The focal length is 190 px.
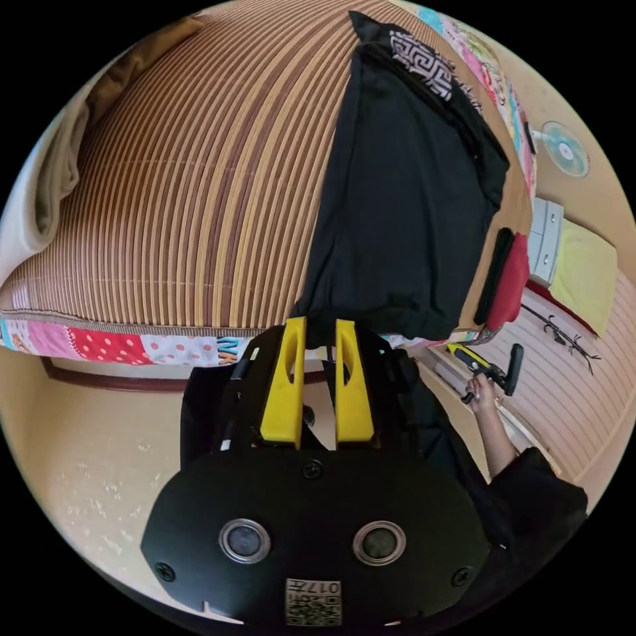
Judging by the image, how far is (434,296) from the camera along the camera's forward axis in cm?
30.2

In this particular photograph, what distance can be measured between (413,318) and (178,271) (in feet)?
1.083

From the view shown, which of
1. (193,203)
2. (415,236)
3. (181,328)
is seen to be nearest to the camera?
(193,203)

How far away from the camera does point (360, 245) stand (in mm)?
195

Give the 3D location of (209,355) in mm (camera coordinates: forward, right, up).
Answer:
(185, -124, -34)

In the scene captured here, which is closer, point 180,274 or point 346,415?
point 346,415

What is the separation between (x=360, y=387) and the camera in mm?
78

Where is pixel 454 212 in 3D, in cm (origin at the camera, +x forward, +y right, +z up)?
(23.5, 22.7, 19.0)

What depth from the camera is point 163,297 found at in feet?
0.432

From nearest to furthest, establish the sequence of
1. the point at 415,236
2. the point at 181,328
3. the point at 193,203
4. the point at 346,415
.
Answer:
the point at 346,415 < the point at 193,203 < the point at 181,328 < the point at 415,236

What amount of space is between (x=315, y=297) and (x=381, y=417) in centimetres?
15.0

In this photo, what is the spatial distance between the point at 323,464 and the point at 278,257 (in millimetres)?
165

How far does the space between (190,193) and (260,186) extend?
59 millimetres

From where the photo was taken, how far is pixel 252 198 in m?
0.130

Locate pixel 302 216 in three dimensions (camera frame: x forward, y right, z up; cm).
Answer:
(15.7, -1.7, 10.1)

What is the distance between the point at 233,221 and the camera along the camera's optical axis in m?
0.133

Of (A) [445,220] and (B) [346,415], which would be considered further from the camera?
(A) [445,220]

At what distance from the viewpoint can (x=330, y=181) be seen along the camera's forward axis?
14.5cm

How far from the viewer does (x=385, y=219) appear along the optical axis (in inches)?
7.51

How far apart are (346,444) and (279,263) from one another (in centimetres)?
15.9

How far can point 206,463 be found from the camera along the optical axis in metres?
0.044

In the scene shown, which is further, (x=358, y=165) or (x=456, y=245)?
(x=456, y=245)

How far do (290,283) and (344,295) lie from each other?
64 mm
